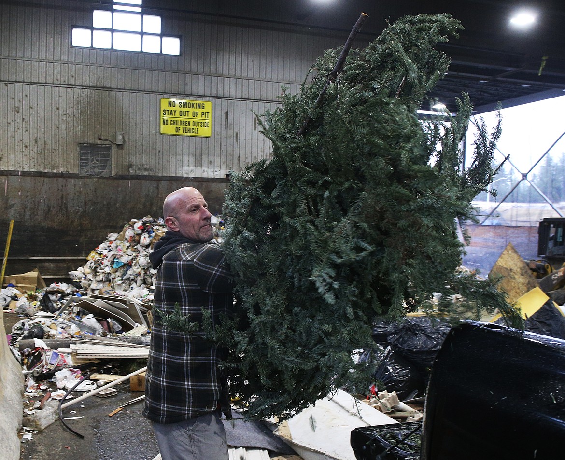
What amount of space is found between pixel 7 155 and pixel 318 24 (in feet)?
26.0

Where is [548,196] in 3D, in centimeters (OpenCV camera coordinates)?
(779, -97, 1353)

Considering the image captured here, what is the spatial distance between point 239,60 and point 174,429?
1057cm

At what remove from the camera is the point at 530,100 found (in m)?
16.6

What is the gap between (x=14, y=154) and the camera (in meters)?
10.3

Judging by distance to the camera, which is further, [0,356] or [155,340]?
[0,356]

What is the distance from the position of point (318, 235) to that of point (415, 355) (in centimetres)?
354

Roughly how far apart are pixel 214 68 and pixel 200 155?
7.03ft

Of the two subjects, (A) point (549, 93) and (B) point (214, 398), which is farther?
(A) point (549, 93)

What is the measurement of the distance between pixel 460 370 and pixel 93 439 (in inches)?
145

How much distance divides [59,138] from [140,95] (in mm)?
2073

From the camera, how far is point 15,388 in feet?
14.6

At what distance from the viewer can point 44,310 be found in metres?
8.28

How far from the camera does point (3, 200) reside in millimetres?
10164

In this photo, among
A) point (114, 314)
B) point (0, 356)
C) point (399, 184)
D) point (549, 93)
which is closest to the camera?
point (399, 184)

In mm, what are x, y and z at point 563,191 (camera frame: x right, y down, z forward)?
(7951, -1078, 13078)

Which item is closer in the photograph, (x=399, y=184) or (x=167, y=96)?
(x=399, y=184)

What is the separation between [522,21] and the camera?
36.5ft

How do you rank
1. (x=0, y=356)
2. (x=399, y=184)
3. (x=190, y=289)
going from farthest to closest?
1. (x=0, y=356)
2. (x=190, y=289)
3. (x=399, y=184)

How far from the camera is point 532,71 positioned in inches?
523

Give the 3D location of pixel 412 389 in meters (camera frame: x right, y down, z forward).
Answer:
(1.30, 1.59, 4.61)

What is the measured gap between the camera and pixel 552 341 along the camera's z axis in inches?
63.1

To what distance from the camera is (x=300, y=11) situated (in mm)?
11203
